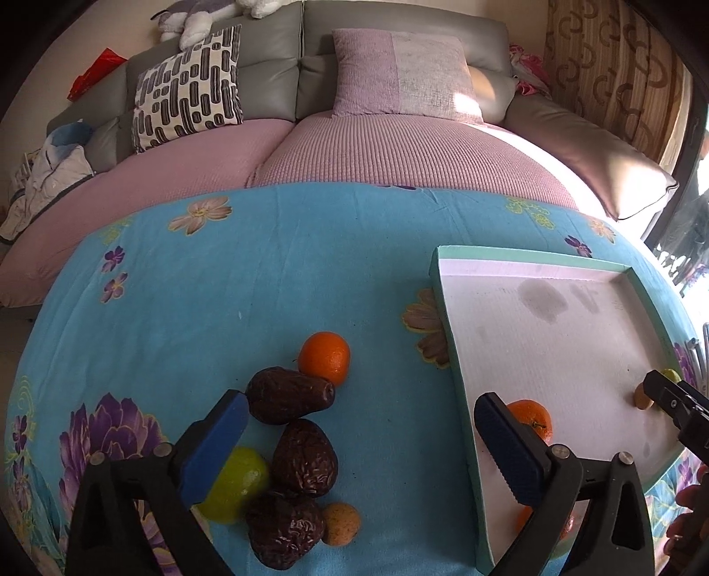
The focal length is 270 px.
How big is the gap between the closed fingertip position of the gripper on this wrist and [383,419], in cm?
4.4

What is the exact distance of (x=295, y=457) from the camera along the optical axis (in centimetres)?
12.1

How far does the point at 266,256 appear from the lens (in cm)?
24.0

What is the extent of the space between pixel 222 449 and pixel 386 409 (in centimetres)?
10.6

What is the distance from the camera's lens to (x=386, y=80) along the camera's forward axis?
497 millimetres

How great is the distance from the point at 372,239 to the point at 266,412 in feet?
0.605

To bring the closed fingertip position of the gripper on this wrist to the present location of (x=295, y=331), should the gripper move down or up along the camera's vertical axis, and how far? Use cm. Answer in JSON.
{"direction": "up", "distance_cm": 2.1}

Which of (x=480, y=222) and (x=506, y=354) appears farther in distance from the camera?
(x=480, y=222)

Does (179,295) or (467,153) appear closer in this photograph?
(179,295)

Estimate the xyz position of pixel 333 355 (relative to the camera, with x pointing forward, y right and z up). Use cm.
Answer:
(15.6, -1.5, -2.5)

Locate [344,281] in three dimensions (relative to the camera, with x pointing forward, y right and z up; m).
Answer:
(0.224, -0.012, 0.026)

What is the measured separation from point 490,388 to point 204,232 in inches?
12.50

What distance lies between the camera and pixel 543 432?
11.5cm

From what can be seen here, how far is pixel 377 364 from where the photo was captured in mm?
181

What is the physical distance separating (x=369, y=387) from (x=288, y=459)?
0.070 metres

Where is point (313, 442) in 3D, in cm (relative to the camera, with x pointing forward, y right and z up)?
(12.9, -2.4, -6.8)

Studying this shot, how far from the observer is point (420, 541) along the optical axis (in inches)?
4.37

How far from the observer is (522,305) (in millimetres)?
208

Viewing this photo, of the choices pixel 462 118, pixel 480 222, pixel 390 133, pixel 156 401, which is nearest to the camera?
pixel 156 401

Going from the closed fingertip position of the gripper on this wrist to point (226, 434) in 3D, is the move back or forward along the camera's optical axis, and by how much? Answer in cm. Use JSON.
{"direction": "back", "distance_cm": 4.6}

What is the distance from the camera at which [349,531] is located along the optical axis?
0.341ft

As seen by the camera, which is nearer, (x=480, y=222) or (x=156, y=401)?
(x=156, y=401)

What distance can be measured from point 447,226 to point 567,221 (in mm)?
230

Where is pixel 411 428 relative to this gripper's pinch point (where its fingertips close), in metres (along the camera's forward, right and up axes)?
(0.024, 0.032, -0.037)

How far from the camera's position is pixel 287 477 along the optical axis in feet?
0.374

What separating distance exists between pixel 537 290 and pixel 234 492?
282 millimetres

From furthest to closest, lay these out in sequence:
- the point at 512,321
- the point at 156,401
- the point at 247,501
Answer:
1. the point at 512,321
2. the point at 156,401
3. the point at 247,501
